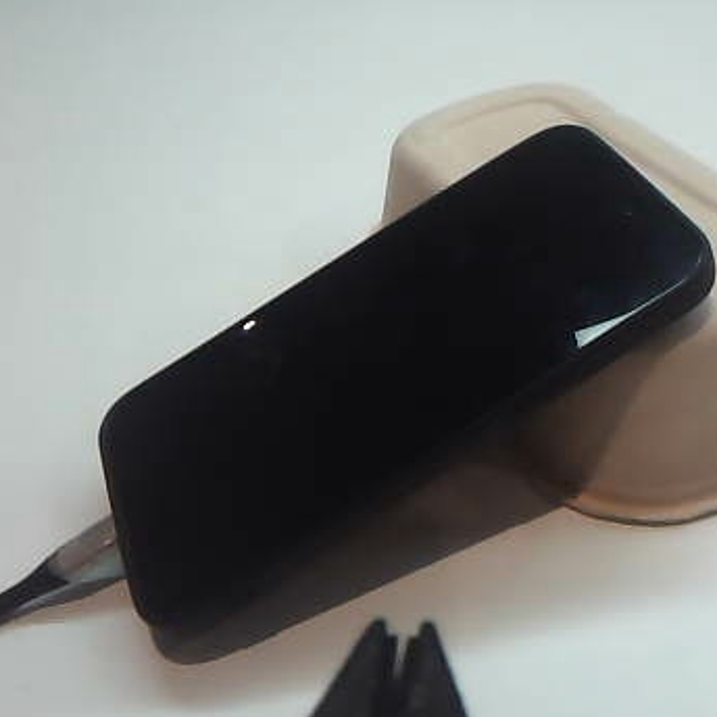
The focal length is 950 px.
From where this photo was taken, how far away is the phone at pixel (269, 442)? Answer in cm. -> 23.7 centimeters.
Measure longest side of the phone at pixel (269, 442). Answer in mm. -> 162 millimeters.
